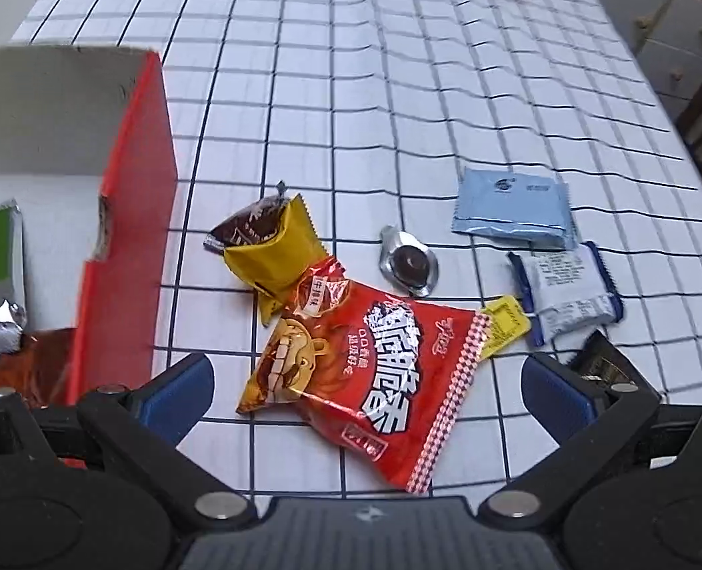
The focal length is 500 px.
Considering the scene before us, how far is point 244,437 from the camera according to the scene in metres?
0.252

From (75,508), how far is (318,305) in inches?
8.10

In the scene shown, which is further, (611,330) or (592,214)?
(592,214)

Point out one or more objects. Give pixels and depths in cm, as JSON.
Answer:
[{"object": "red snack bag", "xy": [368, 369], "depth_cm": 24.0}, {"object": "red box", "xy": [135, 222], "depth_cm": 21.8}, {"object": "worktop", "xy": [375, 75], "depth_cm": 38.4}]

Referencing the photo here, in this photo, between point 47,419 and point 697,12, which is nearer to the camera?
point 47,419

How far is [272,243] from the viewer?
0.829 feet

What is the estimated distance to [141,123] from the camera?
0.211 m

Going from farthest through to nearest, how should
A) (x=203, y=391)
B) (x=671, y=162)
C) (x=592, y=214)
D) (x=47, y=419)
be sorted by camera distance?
1. (x=671, y=162)
2. (x=592, y=214)
3. (x=203, y=391)
4. (x=47, y=419)

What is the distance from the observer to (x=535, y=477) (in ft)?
0.222

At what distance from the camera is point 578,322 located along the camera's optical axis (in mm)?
300

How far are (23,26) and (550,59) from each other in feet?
1.771

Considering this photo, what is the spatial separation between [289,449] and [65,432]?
18.1cm

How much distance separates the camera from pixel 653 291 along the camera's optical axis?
0.339 m

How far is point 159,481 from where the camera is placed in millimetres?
68

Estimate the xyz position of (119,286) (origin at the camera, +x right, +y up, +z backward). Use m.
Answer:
(-0.099, -0.002, -0.197)

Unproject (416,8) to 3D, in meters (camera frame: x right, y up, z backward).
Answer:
(0.066, 0.281, -0.450)

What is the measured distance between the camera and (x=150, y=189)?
24.0 centimetres

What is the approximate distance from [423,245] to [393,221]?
27mm
